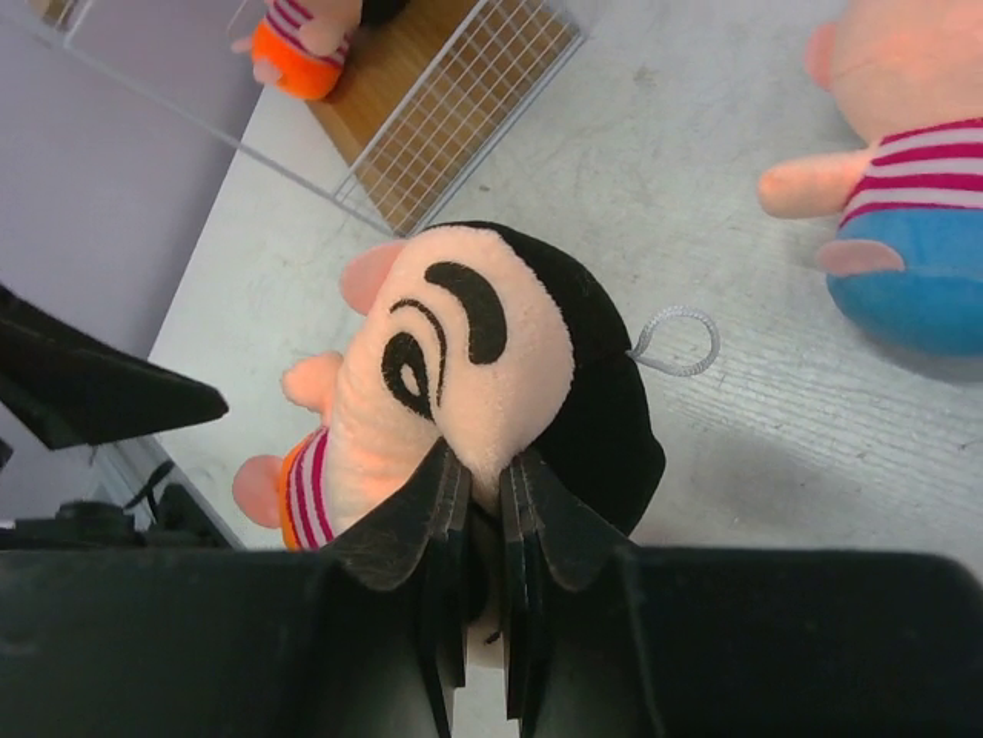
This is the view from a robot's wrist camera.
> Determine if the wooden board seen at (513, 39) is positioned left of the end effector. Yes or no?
No.
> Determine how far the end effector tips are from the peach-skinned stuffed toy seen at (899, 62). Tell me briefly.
About 213 millimetres from the peach-skinned stuffed toy seen at (899, 62).
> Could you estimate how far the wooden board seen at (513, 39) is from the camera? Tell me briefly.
Roughly 397 millimetres.
